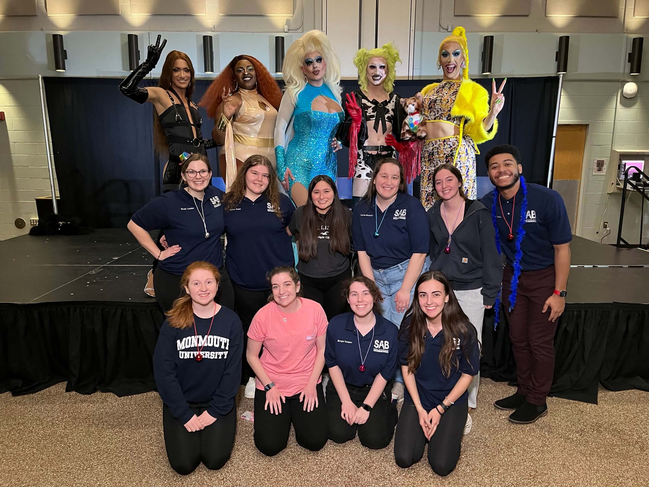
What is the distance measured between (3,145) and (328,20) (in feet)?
15.5

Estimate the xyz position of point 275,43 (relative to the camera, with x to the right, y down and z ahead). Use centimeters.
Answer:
(-61, -249, 587)

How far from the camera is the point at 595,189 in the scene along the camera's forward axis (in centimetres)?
650

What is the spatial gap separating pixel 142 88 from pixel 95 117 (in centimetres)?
368

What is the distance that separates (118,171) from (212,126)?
4.42 ft

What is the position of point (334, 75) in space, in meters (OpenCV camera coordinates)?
(0.06, -1.04, 2.93)

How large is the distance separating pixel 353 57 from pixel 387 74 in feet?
11.1

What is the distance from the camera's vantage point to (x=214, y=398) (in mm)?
2068

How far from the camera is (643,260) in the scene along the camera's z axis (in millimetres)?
4035

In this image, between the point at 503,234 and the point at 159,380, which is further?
the point at 503,234

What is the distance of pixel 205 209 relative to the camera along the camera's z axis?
2393 mm

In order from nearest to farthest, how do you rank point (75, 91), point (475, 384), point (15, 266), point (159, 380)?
point (159, 380) < point (475, 384) < point (15, 266) < point (75, 91)

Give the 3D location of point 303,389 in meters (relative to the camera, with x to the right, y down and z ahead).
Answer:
(-0.10, 0.69, 2.23)

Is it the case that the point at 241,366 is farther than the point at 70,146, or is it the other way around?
the point at 70,146

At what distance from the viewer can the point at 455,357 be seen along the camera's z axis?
81.0 inches

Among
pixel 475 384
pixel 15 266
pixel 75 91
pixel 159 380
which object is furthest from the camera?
pixel 75 91

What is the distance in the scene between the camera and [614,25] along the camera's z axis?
612 centimetres

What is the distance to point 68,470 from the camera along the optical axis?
201cm

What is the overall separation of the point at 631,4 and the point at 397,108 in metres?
5.24

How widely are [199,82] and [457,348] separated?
5077mm

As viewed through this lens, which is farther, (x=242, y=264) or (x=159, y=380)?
(x=242, y=264)

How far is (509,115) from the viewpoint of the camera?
604cm

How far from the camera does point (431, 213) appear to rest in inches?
94.3
